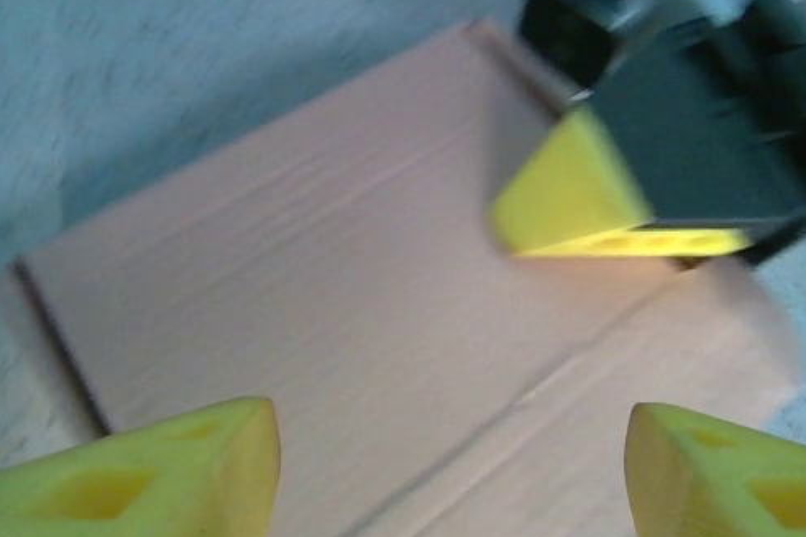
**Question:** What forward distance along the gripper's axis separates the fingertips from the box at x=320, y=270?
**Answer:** 6.6 cm more.

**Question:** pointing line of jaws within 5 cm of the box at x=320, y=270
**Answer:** Yes.

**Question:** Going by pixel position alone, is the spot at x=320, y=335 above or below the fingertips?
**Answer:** In the picture, the spot at x=320, y=335 is above the fingertips.

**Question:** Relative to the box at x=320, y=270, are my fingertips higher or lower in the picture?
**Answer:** The fingertips are lower in the picture.

